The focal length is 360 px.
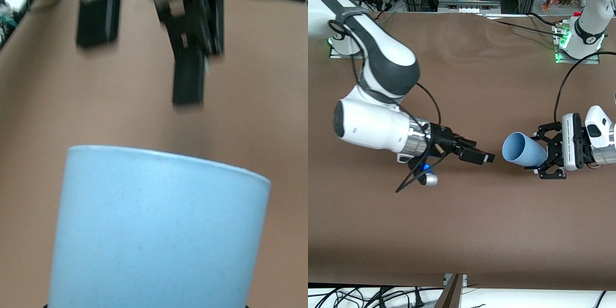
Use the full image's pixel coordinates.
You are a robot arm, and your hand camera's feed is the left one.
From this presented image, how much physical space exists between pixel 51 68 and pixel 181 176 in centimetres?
80.0

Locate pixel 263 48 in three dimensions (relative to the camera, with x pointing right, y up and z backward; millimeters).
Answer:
(336, 320, -1100)

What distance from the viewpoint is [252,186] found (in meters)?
0.16

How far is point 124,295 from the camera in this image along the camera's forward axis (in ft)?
0.48

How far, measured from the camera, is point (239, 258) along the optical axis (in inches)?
6.27

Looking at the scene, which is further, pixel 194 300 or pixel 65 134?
pixel 65 134

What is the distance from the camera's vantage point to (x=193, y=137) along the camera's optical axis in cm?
75.6

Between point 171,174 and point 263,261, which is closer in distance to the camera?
point 171,174

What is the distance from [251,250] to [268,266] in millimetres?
428

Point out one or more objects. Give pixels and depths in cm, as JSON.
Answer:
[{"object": "cup", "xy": [152, 272], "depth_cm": 14.5}]

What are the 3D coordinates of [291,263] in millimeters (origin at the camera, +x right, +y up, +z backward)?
(223, -177, -557)

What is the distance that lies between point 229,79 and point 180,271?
2.794 ft

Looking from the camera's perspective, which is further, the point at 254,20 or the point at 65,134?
the point at 254,20

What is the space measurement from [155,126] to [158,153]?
0.62 metres

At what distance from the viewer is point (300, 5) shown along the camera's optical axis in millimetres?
1401

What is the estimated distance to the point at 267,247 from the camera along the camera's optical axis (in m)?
0.58

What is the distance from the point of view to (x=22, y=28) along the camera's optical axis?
1.00 metres

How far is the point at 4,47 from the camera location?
91.7cm
